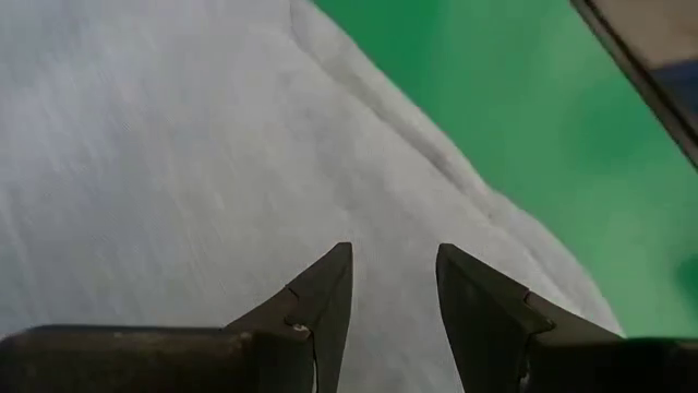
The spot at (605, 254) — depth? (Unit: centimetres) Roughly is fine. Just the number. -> 17
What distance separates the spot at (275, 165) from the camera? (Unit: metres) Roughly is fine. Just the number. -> 0.18
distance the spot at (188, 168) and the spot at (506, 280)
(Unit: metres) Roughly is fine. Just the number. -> 0.16
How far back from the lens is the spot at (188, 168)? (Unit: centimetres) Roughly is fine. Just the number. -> 18
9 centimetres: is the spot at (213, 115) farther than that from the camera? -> yep
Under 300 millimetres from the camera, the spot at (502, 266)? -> yep
